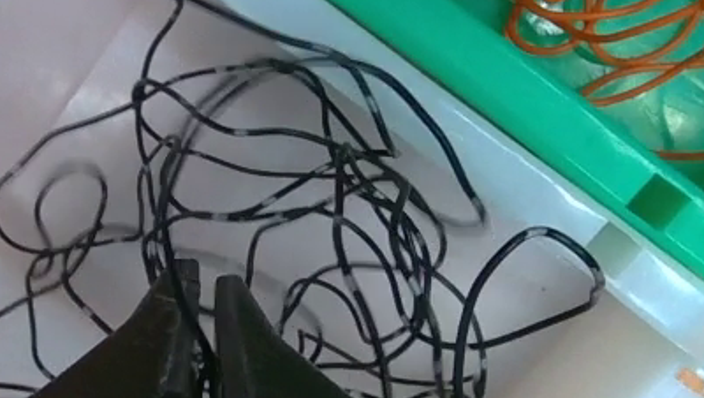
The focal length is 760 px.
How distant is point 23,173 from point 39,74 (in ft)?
0.120

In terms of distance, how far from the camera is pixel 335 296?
208 millimetres

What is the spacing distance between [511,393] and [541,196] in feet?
0.302

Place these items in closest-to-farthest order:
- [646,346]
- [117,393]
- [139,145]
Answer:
[117,393] → [646,346] → [139,145]

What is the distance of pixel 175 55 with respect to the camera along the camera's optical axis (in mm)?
197

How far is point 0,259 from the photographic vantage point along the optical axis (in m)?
0.194

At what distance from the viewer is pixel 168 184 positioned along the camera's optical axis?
0.660 feet

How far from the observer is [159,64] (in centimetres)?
19.8

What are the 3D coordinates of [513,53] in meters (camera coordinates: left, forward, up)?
(-0.024, 0.124, 0.023)

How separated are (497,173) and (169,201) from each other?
0.104 metres

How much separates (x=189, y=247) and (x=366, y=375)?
2.34 inches

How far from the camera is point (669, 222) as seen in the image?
0.419ft

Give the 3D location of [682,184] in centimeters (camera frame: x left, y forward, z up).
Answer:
(-4.9, 12.7, 0.2)

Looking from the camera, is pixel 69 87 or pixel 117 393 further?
pixel 69 87

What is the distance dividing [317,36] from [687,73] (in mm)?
110

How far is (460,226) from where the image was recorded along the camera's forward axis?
19.9 centimetres

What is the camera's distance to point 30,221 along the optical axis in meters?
0.204

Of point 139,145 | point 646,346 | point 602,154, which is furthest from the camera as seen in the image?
point 139,145

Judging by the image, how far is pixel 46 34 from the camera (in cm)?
15.4

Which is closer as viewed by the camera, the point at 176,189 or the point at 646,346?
the point at 646,346

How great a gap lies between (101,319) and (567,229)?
0.133 m

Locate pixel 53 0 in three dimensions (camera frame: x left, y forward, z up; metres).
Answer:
(0.061, 0.148, 0.041)
